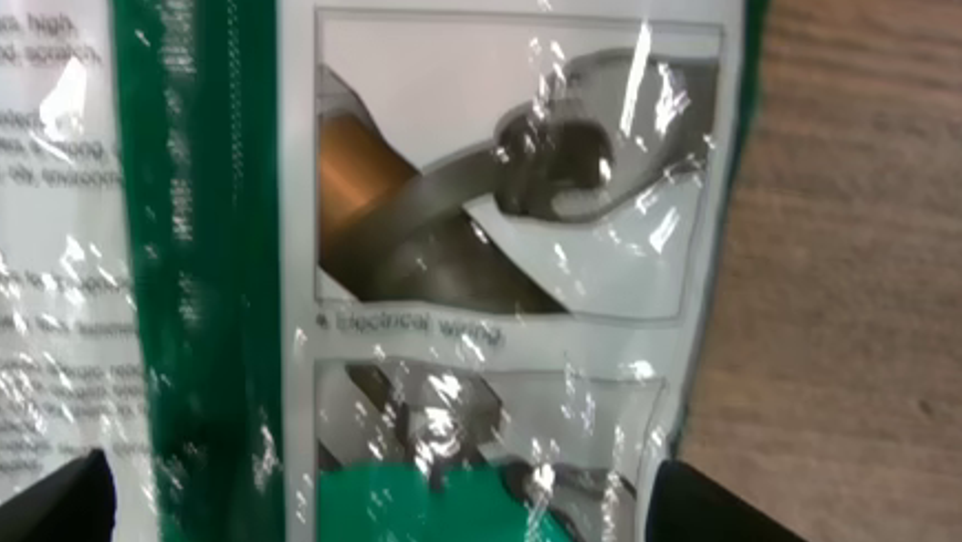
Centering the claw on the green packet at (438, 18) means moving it 8 millimetres right and 57 millimetres up.
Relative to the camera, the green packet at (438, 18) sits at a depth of 96 millimetres.
